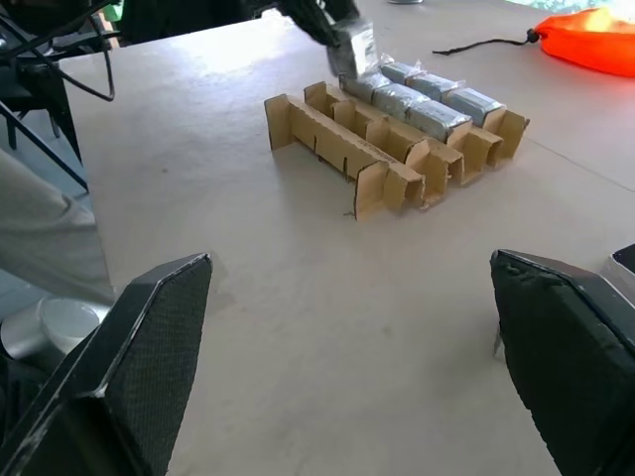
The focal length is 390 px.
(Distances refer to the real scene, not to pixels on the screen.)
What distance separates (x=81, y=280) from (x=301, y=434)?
0.669 m

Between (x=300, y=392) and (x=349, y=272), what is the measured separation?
9.1cm

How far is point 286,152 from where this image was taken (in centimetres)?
38.5

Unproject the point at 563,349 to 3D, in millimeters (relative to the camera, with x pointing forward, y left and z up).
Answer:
(70, -45, -20)

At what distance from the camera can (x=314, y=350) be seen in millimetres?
227

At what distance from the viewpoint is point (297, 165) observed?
1.211ft

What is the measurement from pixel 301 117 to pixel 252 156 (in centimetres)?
5.9

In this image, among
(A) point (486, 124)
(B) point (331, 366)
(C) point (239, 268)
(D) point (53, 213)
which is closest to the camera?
(B) point (331, 366)

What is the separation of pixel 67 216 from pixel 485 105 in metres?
0.701

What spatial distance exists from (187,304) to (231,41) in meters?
0.638

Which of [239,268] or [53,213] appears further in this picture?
[53,213]

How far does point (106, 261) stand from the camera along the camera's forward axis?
0.938 feet

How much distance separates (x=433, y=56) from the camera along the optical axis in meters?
0.547

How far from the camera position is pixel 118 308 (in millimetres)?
68

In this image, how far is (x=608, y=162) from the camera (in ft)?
1.161

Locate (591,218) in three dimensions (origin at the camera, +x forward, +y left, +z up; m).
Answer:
(0.300, -0.215, 0.014)

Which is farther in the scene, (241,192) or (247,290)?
(241,192)

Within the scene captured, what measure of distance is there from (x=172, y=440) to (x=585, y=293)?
0.080 m

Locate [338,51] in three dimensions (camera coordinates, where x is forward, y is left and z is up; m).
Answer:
(0.338, -0.023, 0.160)

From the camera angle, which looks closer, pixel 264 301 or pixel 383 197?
pixel 264 301

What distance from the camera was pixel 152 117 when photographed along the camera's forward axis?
1.455 ft

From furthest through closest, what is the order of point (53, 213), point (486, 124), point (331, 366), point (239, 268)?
1. point (53, 213)
2. point (486, 124)
3. point (239, 268)
4. point (331, 366)

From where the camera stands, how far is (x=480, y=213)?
1.016 feet
